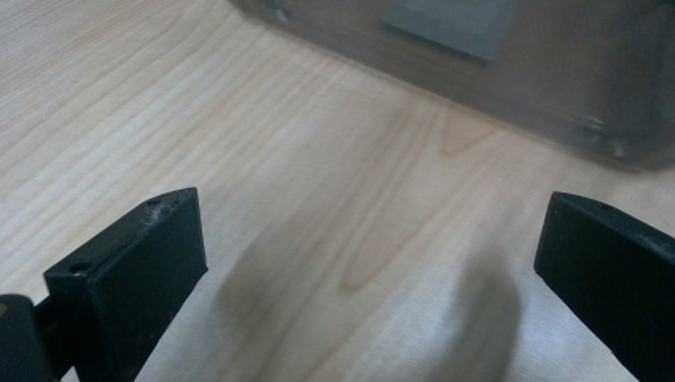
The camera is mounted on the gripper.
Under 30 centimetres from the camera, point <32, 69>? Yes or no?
Yes
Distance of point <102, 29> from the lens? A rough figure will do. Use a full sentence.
Point <102, 29> appears at a camera distance of 15 centimetres.
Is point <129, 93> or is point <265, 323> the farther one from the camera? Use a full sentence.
Of point <129, 93> and point <265, 323>, the one sitting further away is point <129, 93>.
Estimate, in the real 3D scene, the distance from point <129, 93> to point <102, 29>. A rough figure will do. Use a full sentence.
The distance of point <129, 93> from point <102, 29> is about 4 centimetres.
